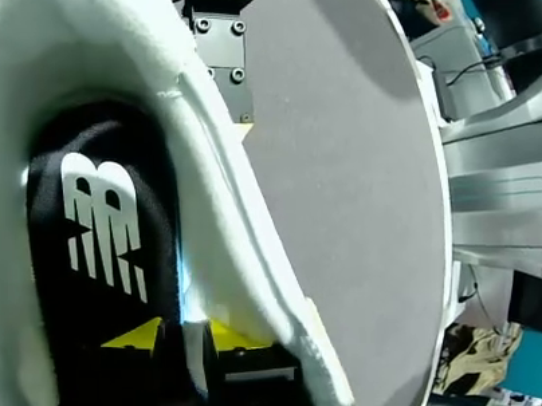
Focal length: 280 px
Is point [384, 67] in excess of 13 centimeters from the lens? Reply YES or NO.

YES

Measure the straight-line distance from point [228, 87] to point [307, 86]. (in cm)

11.2 centimeters

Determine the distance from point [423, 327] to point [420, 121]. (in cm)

21.6 centimeters

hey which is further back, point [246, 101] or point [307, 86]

point [307, 86]

